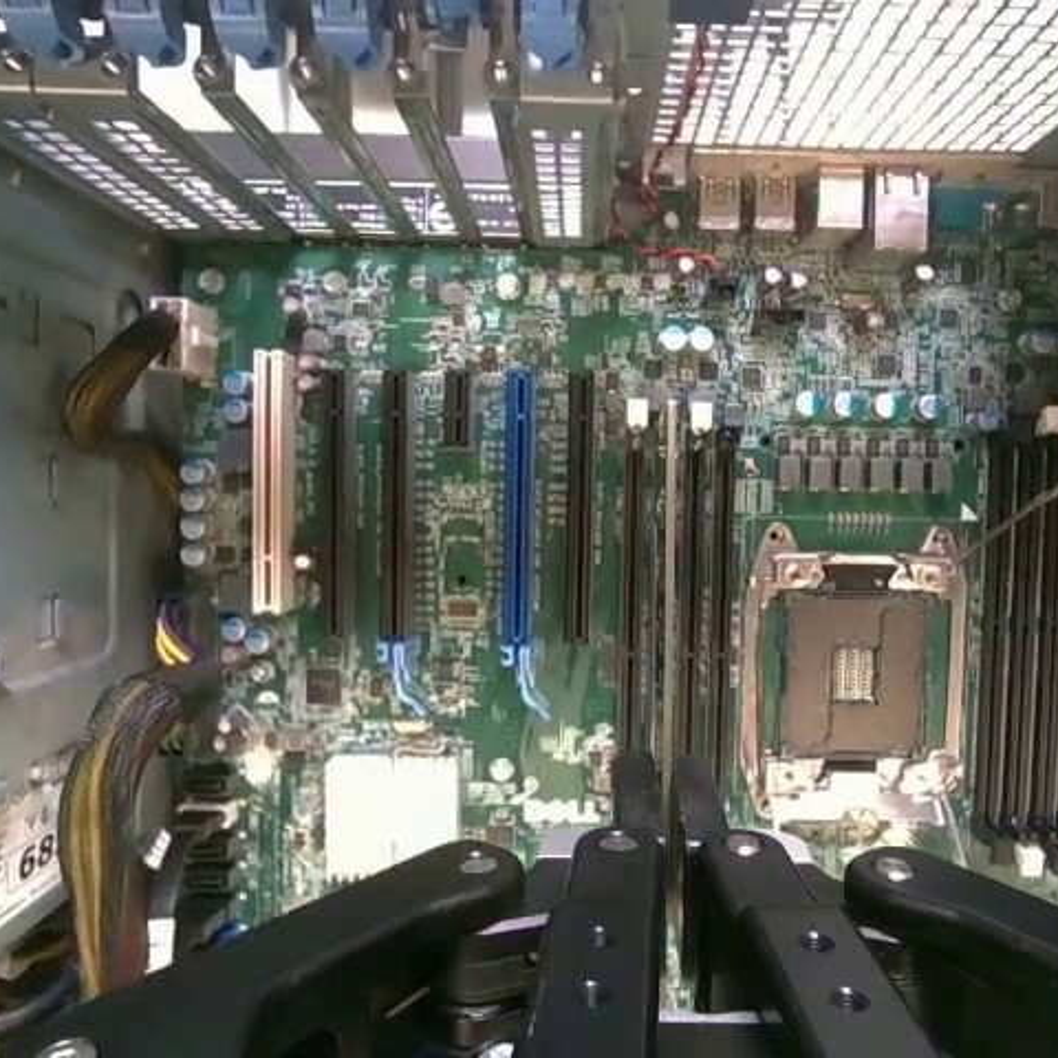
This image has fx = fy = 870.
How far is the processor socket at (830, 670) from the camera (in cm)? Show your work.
Physical size ≈ 7.7 cm
Endpoints: (742, 669), (965, 673)
Size in the image = √((965 - 742)² + (673 - 669)²) = 223 px
Depth = focal length × physical size / size in the image = 870 × 7.7 / 223 = 30.0 cm
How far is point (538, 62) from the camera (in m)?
0.18
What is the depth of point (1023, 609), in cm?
29.3
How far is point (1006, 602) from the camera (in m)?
0.30
